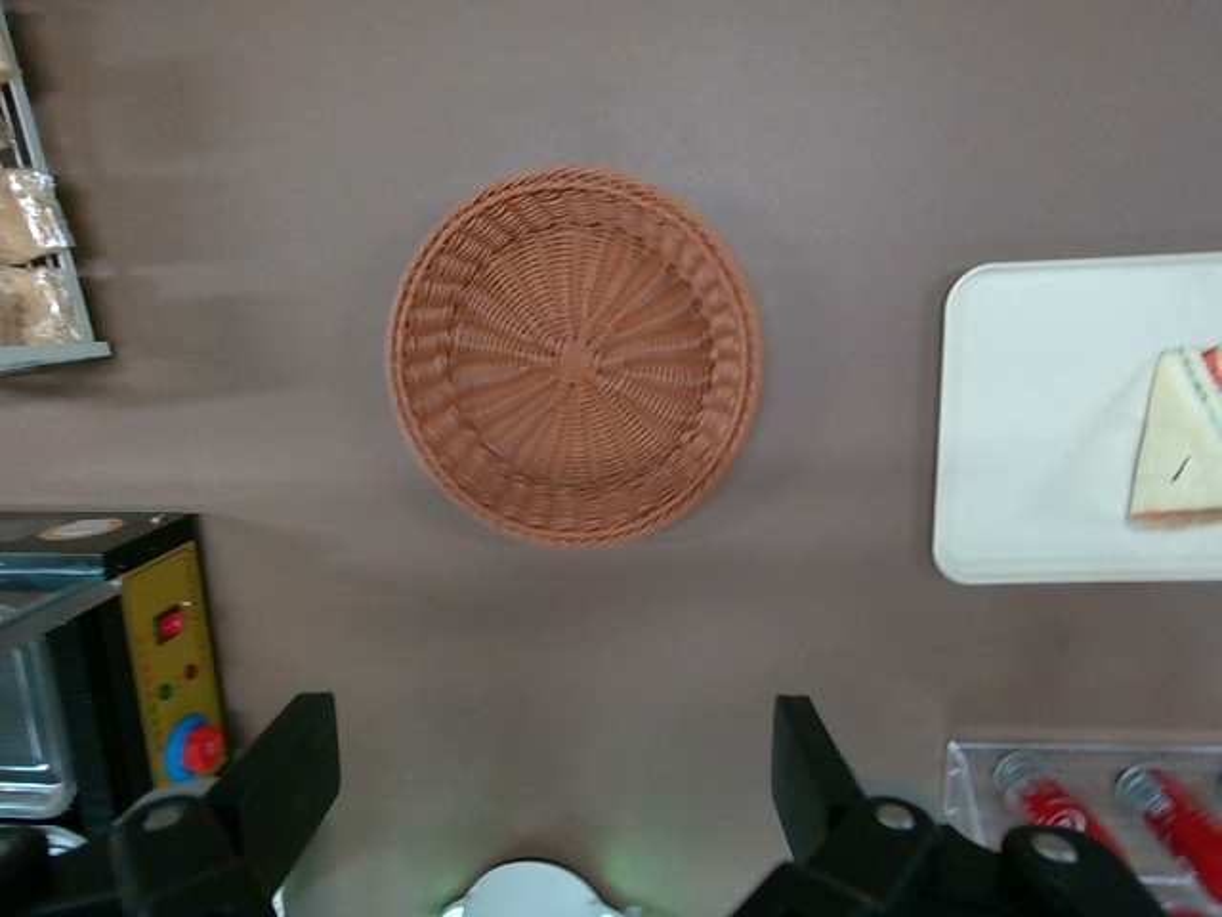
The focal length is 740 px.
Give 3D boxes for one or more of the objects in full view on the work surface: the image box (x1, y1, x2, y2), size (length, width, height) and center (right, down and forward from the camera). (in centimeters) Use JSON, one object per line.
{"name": "brown wicker basket", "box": [388, 166, 762, 546], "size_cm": [28.3, 28.2, 5.8], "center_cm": [-2.7, -7.6, 60.0]}

